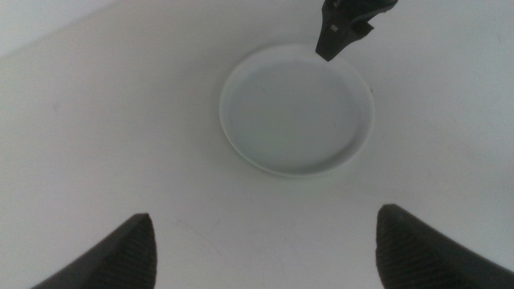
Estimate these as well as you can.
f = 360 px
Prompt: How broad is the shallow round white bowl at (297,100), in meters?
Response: I'd put it at 0.200m.

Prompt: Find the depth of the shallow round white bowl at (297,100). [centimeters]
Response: Close to 48.9cm.

